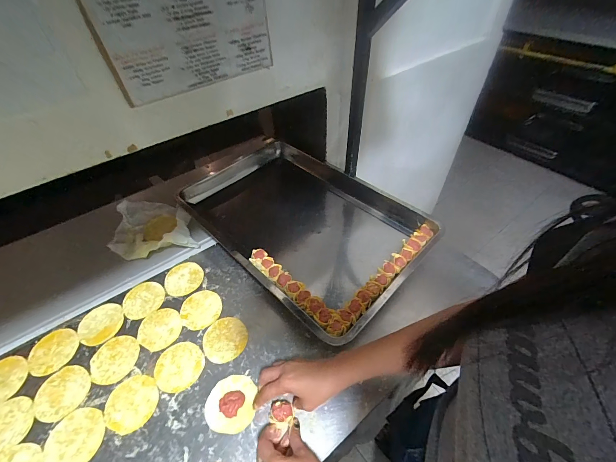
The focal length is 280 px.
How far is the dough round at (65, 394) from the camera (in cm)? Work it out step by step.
Endpoints: (34, 414), (89, 374)
Physical size ≈ 11.4 cm
Size in pixels = √((89 − 34)² + (414 − 374)²) = 68 px
Depth = focal length × physical size / size in pixels = 280 × 11.4 / 68 = 46.9 cm
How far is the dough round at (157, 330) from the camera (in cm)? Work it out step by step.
Endpoints: (138, 329), (181, 329)
Physical size ≈ 8.6 cm
Size in pixels = 181 − 138 = 43 px
Depth = focal length × physical size / size in pixels = 280 × 8.6 / 43 = 56.0 cm
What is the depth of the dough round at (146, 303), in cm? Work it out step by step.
Endpoints: (123, 313), (163, 287)
Physical size ≈ 10.0 cm
Size in pixels = √((163 − 123)² + (313 − 287)²) = 48 px
Depth = focal length × physical size / size in pixels = 280 × 10.0 / 48 = 58.3 cm
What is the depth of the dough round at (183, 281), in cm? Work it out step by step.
Endpoints: (164, 279), (203, 279)
Physical size ≈ 8.7 cm
Size in pixels = 203 − 164 = 39 px
Depth = focal length × physical size / size in pixels = 280 × 8.7 / 39 = 62.5 cm
